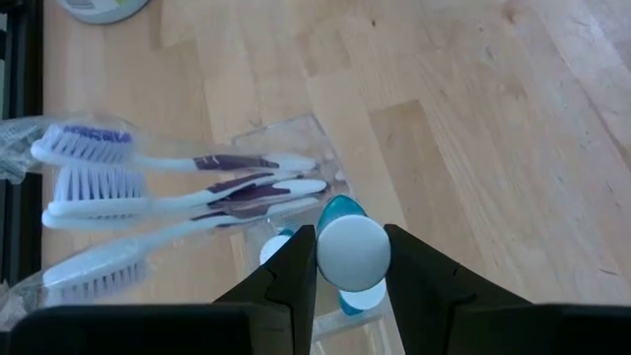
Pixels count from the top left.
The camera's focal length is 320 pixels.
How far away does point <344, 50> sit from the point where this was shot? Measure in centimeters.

29.0 cm

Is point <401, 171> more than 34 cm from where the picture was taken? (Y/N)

N

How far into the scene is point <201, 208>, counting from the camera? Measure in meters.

0.137 m

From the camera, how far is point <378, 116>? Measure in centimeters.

27.2 cm

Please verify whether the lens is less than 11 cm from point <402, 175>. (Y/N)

N

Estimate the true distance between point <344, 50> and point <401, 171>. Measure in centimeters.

12.3 cm

